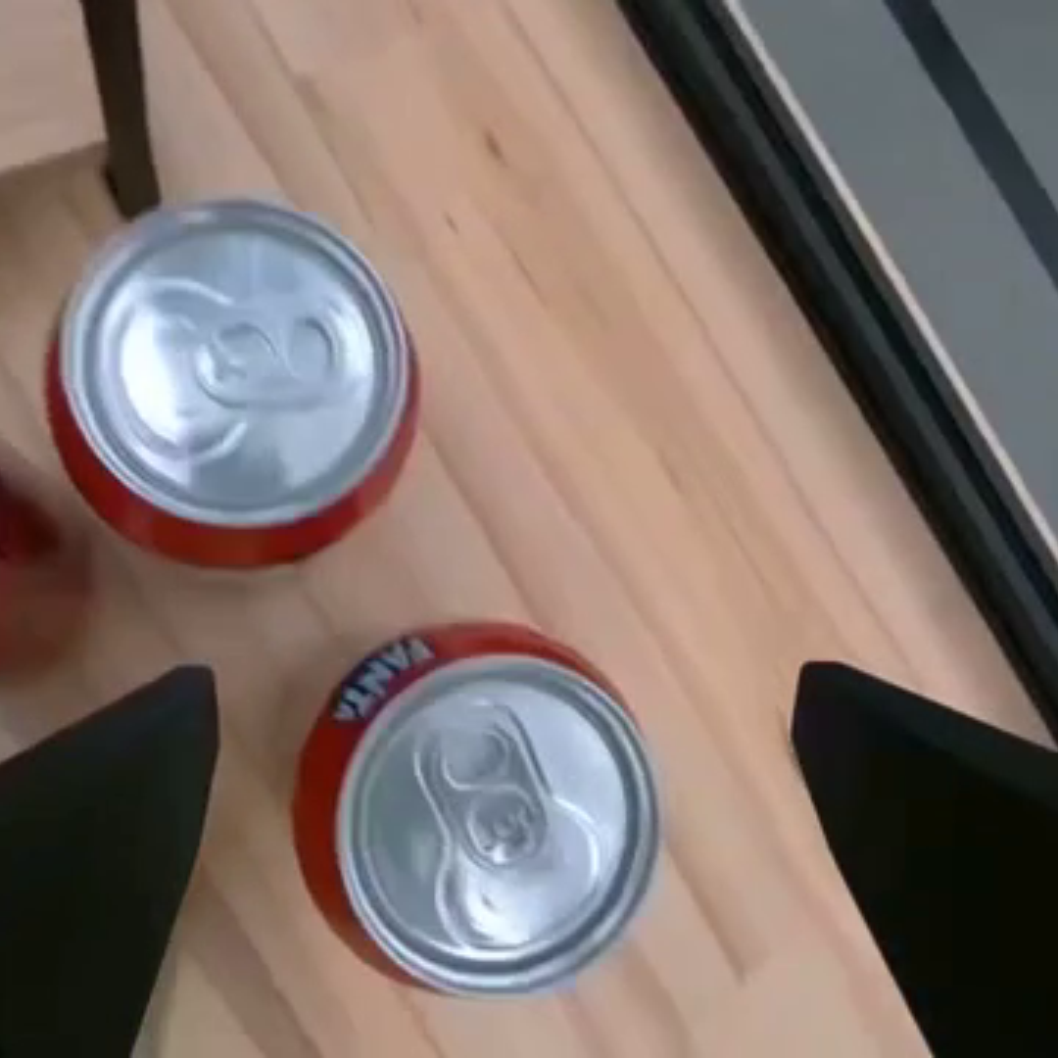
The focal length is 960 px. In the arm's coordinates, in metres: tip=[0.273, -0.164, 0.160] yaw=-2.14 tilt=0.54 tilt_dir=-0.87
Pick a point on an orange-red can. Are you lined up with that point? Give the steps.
Orange-red can: pixel (480, 824)
Going straight down, the gripper lands at: (448, 693)
Offset right in the image: about 0.005 m
Offset up in the image: about -0.021 m
Image right, in the arm's axes = (cos(yaw), sin(yaw)) = (cos(-2.14), sin(-2.14)) = (-0.539, -0.842)
Image up, in the arm's axes = (-sin(yaw), cos(yaw)) = (0.842, -0.539)
Move = offset right * image right + offset up * image up = 0.005 * (-0.539, -0.842) + (-0.021) * (0.842, -0.539) = (-0.020, 0.007) m
New position = tip + move = (0.273, -0.164) + (-0.020, 0.007) = (0.253, -0.157) m
Length of the move = sqrt((-0.020)^2 + 0.007^2) = 0.021 m
Lined up (within 0.02 m)? 0.021 >= 0.02, so no
